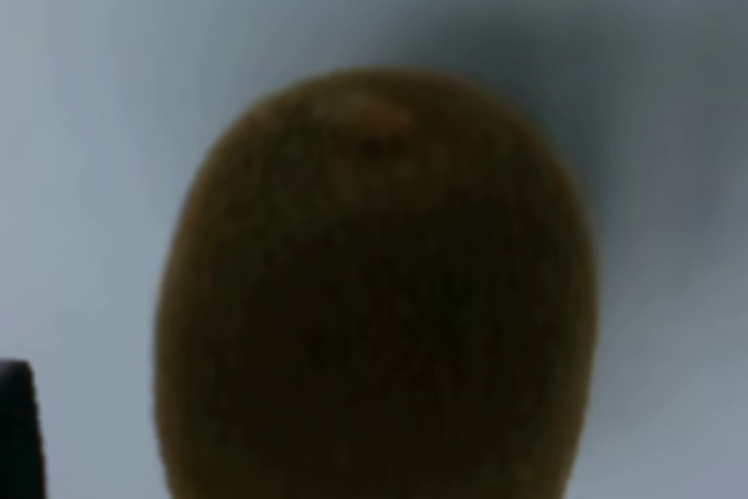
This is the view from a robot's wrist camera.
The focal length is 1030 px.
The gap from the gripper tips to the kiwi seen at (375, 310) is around 1.3 centimeters.
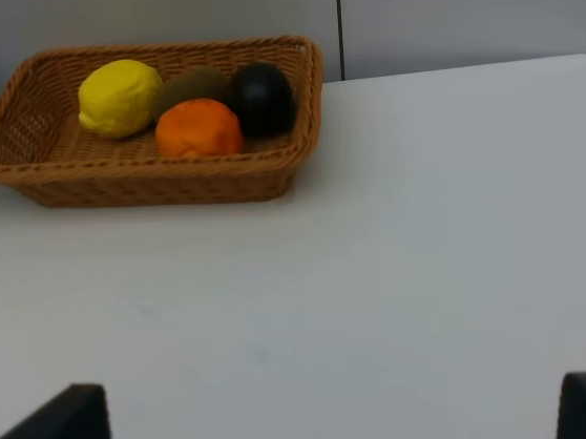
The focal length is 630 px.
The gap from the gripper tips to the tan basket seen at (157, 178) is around 40.9 centimeters.
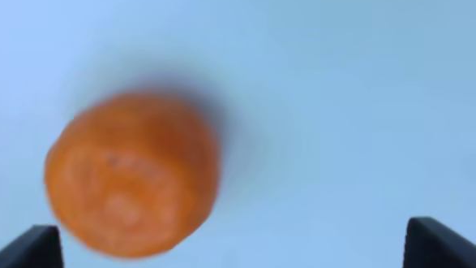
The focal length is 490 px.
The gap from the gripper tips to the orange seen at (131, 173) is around 7.4 centimeters.
